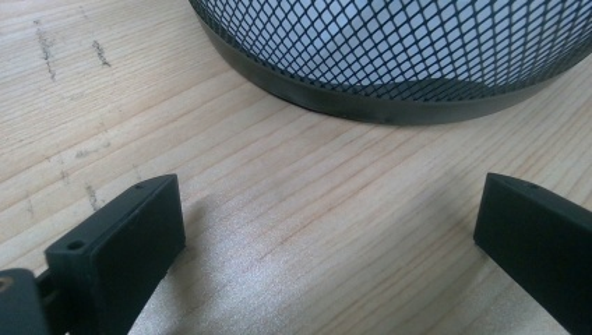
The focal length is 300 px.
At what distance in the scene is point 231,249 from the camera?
0.107m

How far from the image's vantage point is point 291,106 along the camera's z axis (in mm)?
134

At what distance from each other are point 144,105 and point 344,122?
8.9 cm

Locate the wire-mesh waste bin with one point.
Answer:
[390,56]

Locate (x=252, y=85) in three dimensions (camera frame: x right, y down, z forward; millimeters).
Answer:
(-20, -38, 139)

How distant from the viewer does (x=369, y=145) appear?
0.411ft

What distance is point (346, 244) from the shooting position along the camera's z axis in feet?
0.353

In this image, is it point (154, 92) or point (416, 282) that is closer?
point (416, 282)

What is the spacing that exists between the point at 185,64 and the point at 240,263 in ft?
0.322

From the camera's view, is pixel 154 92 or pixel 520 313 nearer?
pixel 520 313

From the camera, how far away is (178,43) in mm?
152

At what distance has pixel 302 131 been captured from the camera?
128mm

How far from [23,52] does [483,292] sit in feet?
0.743

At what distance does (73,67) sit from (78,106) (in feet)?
0.084

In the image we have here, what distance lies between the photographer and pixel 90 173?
12.0 cm

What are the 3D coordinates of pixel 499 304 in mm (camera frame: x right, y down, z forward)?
(67, 45, 99)

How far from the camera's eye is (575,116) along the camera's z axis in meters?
0.132
